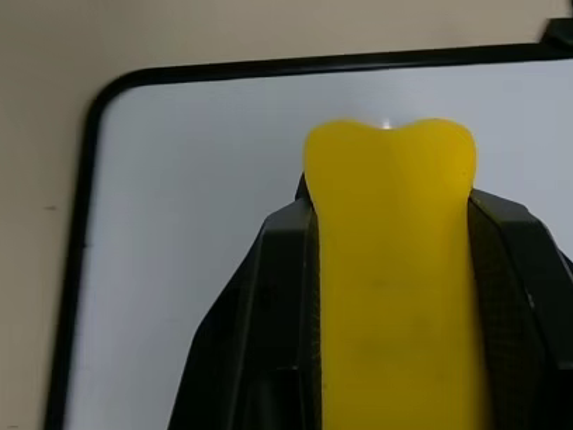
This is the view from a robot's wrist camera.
Prompt: please estimate depth for the spot at [90, 135]
Roughly is fine.
Response: The camera sees the spot at [90, 135] at a depth of 5 in.

Prompt: Need depth of the eraser seen at [392, 252] from the camera. Roughly is fine.
Response: Seen from the camera, the eraser seen at [392, 252] lies at a depth of 4 in.

Prompt: how far between the spot at [350, 124] and the eraser seen at [392, 252]
Roughly is fine.
Response: The direct distance between the spot at [350, 124] and the eraser seen at [392, 252] works out to 1 in.

